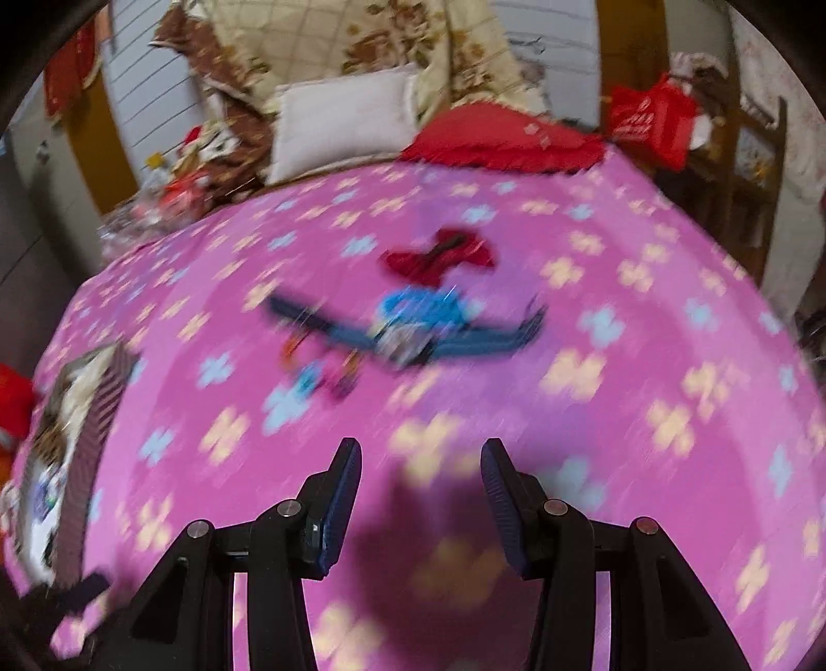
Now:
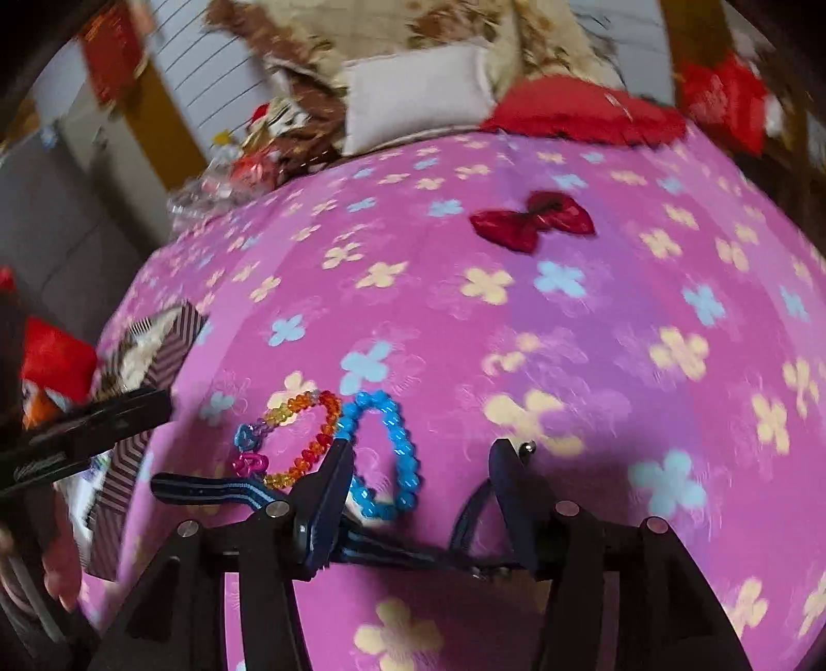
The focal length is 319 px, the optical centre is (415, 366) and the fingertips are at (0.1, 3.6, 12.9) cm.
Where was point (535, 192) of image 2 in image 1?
[446, 227]
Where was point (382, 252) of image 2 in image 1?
[303, 290]
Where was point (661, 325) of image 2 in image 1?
[560, 348]
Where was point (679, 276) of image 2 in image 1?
[579, 301]
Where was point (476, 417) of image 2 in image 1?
[388, 442]
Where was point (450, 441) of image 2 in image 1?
[367, 464]
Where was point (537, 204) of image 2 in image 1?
[447, 240]
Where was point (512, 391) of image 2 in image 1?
[421, 416]
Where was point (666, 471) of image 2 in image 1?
[562, 480]
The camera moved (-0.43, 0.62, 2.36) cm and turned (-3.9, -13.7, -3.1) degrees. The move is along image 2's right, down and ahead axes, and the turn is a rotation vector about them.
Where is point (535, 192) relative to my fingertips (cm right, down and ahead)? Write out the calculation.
Match in image 1: (446, 227)
Lens distortion: too large to triangulate
Depth by eye: about 25.6 cm
Right of the camera: about 11.4 cm
Down from the camera: about -16.5 cm
From the fingertips = (right, down, depth) - fingertips = (11.4, -16.5, 25.6) - (0.1, 3.6, 12.9) = (11.3, -20.1, 12.7) cm
Would closing now pinch that exact spot? no
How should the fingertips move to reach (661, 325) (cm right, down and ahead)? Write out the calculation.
Match in image 1: (560, 348)
Lens distortion: too large to triangulate
Depth by eye: about 15.4 cm
Right of the camera: about 15.2 cm
Down from the camera: about -2.5 cm
From the fingertips = (right, down, depth) - fingertips = (15.2, -2.5, 15.4) - (0.1, 3.6, 12.9) = (15.1, -6.1, 2.5) cm
Would closing now pinch that exact spot? no
